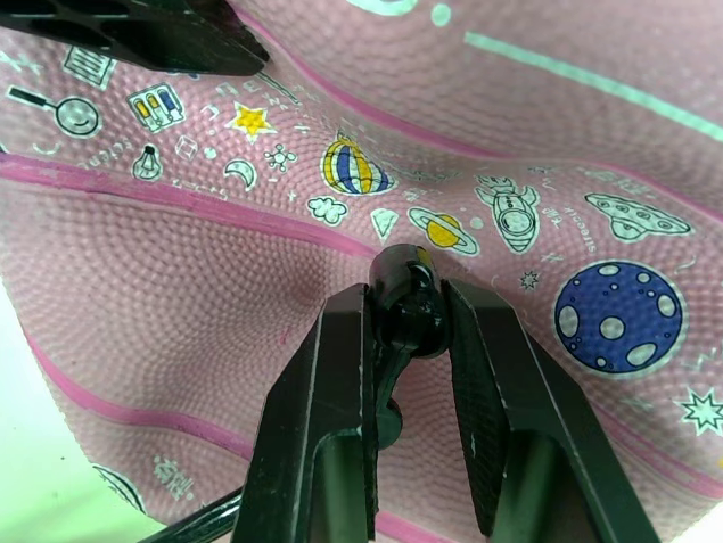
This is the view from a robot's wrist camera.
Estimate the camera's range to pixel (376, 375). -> 4 inches.
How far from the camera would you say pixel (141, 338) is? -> 4 inches.
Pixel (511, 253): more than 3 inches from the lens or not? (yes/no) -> Yes.
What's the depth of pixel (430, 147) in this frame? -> 3 inches.
